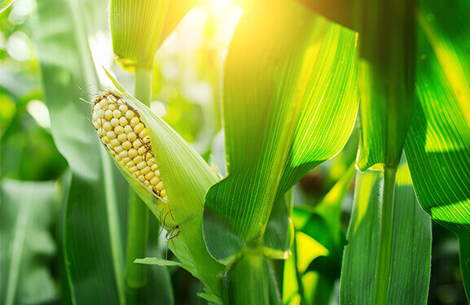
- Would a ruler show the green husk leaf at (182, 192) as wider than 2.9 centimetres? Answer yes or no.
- yes
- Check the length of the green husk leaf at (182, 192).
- 20.5 centimetres
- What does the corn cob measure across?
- 3.7 centimetres
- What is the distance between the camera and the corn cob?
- 41.4 centimetres
